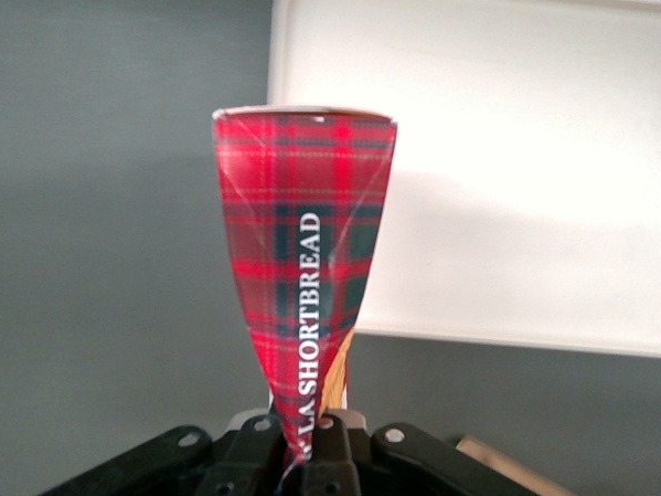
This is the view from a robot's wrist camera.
**Judge whether the tray at <507, 144> lies more than 20 centimeters away from the camera. True or false?**
true

**Determine the additional camera distance of the point at <82, 466> over the box at <304, 266>. Report lengths in cm. A rough figure will do.**
about 29 centimeters

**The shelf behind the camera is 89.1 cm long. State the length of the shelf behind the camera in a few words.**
89.1 cm

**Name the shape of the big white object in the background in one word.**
Rectangular

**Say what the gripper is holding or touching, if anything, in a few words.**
A red plaid shortbread package

**Determine the distance from the box at <304, 266> to the point at <355, 422>. Report lengths in cm. A rough figure will do.**
about 6 centimeters

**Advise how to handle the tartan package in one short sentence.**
Grip it gently so the packaging and its contents don't get crushed.

**Please determine how far apart the tray at <507, 144> and the point at <31, 359> are. Report lengths in cm. A rough figure will do.**
about 43 centimeters

